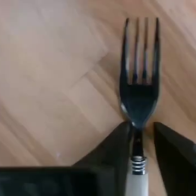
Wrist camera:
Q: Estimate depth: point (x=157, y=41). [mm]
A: 91 millimeters.
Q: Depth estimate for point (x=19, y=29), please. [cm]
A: Maybe 10.6 centimeters.
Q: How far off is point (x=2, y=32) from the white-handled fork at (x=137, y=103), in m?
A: Roughly 0.086 meters in a straight line.
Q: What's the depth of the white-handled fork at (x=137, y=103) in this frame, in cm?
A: Depth: 9.2 centimeters.
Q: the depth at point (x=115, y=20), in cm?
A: I'd estimate 9.5 centimeters.
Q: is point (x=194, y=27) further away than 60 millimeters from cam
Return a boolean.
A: True
